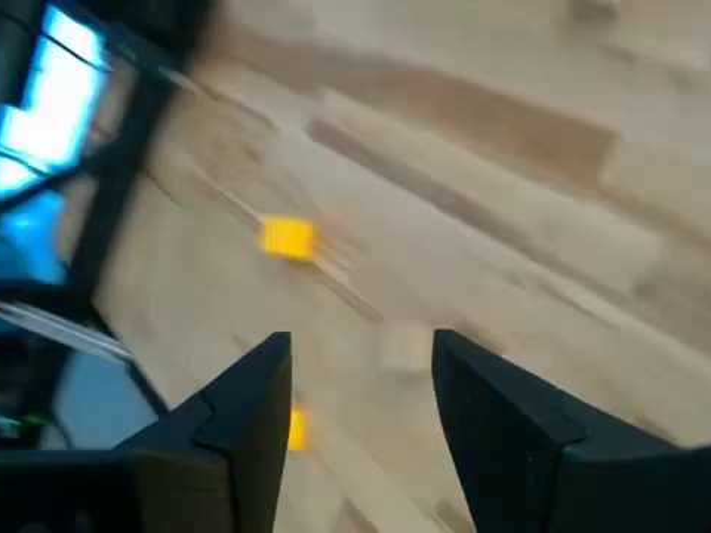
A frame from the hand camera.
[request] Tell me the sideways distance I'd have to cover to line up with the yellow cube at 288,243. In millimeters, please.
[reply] Left: 37mm
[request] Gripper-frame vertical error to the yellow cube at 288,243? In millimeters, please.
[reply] Down: 63mm
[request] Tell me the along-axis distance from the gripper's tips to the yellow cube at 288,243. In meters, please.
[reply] ~0.28m
